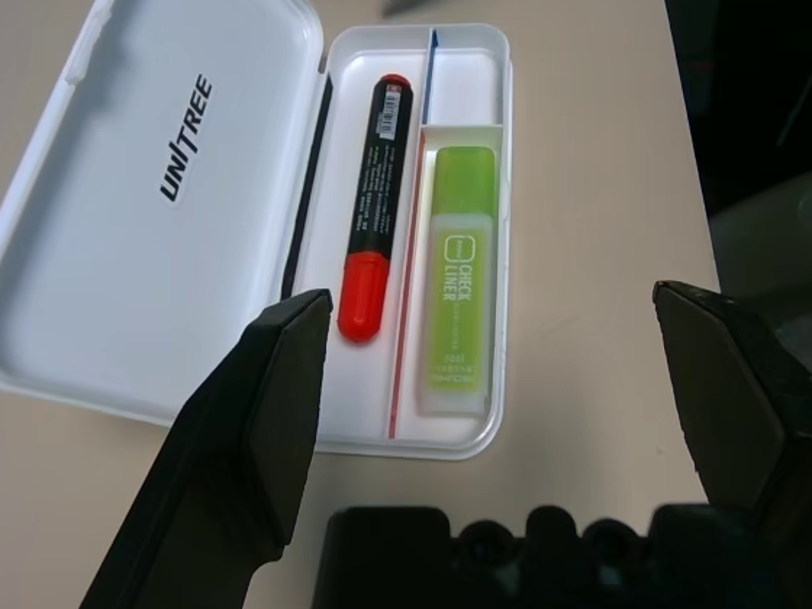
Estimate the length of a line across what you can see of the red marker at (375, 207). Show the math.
Real size ≈ 1.7 cm
Opposite edges: (355, 205), (397, 211)
Size in the image = sqrt((397 - 355)^2 + (211 - 205)^2) = 42 px
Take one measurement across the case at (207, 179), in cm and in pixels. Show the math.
Real size ≈ 15.7 cm
Opposite edges: (27, 151), (509, 228)
Size in the image = sqrt((509 - 27)^2 + (228 - 151)^2) = 488 px
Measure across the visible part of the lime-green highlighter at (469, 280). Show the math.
Real size ≈ 2.5 cm
Opposite edges: (427, 278), (494, 282)
Size in the image = sqrt((494 - 427)^2 + (282 - 278)^2) = 67 px
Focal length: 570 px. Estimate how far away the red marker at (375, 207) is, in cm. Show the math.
Depth = focal length * real size / size in the image = 570 * 1.7 / 42 = 23.1 cm
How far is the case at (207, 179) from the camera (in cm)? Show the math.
Depth = focal length * real size / size in the image = 570 * 15.7 / 488 = 18.3 cm
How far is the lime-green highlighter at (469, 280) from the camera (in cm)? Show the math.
Depth = focal length * real size / size in the image = 570 * 2.5 / 67 = 21.3 cm
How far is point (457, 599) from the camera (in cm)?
5.8
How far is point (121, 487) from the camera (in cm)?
20.0
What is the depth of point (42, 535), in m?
0.194
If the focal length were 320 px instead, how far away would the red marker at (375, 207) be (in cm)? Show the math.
Depth = focal length * real size / size in the image = 320 * 1.7 / 42 = 13.0 cm
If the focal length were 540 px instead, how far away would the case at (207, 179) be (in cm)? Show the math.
Depth = focal length * real size / size in the image = 540 * 15.7 / 488 = 17.4 cm
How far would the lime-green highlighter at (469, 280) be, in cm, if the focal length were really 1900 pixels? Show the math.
Depth = focal length * real size / size in the image = 1900 * 2.5 / 67 = 70.9 cm
